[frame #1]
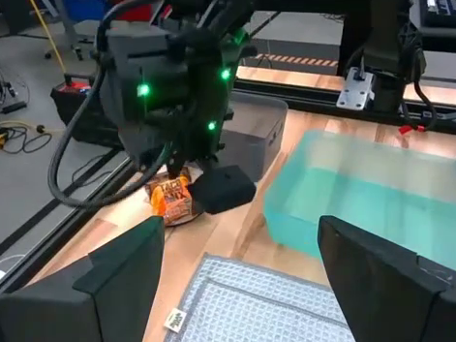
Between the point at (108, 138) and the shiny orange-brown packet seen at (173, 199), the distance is 173.7 centimetres.
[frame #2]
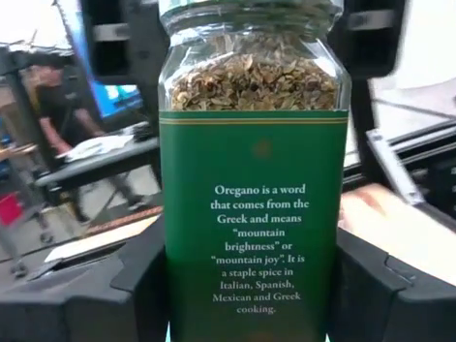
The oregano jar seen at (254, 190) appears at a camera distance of 7.1 centimetres.
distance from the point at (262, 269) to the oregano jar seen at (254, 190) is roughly 2.0 centimetres
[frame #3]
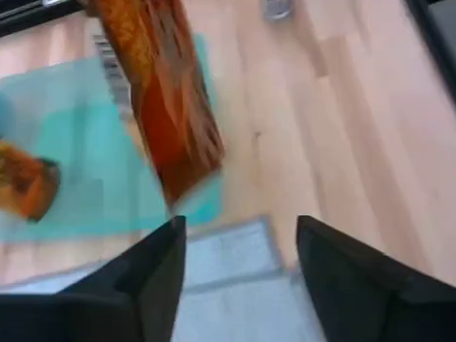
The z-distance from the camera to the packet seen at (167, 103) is 8.6 centimetres.
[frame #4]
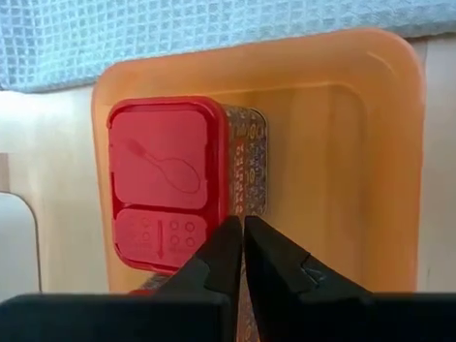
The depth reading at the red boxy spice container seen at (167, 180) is 11.2 centimetres.
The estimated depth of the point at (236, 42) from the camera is 17.3 centimetres.
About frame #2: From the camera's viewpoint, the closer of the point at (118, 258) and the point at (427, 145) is the point at (118, 258).
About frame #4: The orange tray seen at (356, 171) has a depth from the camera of 17.1 centimetres.
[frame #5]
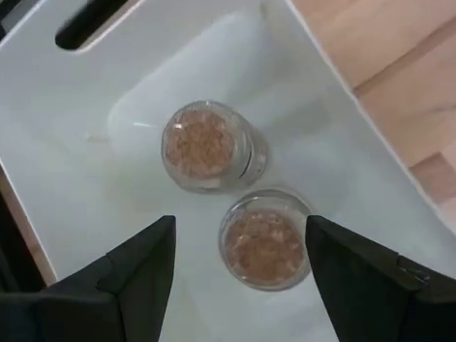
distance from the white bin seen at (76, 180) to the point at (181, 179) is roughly 6.6 centimetres
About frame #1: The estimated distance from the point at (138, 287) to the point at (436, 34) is 94.2 centimetres.
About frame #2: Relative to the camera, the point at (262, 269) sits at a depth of 7.5 centimetres.
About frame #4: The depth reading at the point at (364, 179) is 17.1 centimetres.
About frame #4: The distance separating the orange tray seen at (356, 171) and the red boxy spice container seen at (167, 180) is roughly 10.8 centimetres.
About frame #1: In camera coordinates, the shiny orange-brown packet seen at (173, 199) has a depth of 46.6 centimetres.
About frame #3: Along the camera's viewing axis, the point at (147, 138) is 8.7 centimetres out.
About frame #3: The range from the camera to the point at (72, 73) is 41.6 centimetres.
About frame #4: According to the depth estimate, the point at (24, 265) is 23.3 centimetres from the camera.
